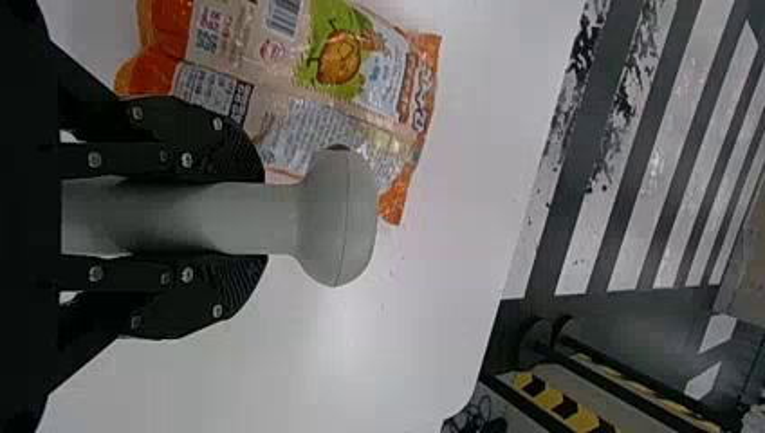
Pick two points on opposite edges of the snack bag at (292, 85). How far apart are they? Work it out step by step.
Physical span ~ 20.6 cm
Endpoints: (141, 33), (426, 132)
Span in the image = sqrt((426 - 141)**2 + (132 - 33)**2) = 302 px
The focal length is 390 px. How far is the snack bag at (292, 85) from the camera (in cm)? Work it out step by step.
Distance = focal length * physical span / span in the image = 390 * 20.6 / 302 = 26.6 cm
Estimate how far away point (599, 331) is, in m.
2.88
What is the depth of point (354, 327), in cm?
40.6
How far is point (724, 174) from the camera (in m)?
3.78
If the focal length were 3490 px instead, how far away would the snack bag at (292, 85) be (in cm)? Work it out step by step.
Distance = focal length * physical span / span in the image = 3490 * 20.6 / 302 = 238.1 cm
